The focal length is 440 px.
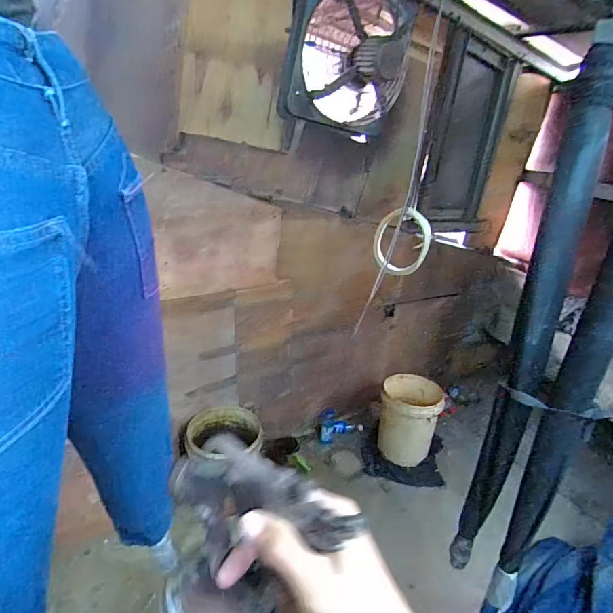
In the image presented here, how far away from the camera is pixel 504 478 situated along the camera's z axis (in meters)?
1.16

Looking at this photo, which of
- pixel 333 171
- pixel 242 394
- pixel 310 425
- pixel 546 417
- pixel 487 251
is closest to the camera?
pixel 546 417

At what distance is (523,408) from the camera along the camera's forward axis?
41.05 inches

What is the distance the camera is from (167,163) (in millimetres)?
1510

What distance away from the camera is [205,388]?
179.1cm

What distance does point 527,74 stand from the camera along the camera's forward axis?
2115 millimetres

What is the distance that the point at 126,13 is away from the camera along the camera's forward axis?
1246 millimetres

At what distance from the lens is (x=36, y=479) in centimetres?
35.9

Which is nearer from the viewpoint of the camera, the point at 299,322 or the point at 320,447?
the point at 299,322

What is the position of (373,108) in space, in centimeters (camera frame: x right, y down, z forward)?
(27.1, -79.7, 176.3)

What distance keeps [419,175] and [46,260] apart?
1998mm

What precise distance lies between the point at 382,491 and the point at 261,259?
1.21 meters

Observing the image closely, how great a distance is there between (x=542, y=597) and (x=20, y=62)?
1.78 meters

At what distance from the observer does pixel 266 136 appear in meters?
1.66

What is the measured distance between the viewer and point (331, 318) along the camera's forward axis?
6.868ft

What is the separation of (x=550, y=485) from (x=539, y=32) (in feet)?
6.06

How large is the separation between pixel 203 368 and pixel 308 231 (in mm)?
725

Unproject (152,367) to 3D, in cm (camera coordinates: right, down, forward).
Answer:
(-22.8, 9.1, 65.1)

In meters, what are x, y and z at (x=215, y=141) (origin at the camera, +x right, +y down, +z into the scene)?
(-0.329, -0.596, 1.582)

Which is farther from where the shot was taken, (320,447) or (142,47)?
(320,447)

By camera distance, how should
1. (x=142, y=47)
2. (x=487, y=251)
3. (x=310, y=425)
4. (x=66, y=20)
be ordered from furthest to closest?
(x=487, y=251), (x=310, y=425), (x=142, y=47), (x=66, y=20)

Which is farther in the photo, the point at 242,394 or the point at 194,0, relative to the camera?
the point at 242,394

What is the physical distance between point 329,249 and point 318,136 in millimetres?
473
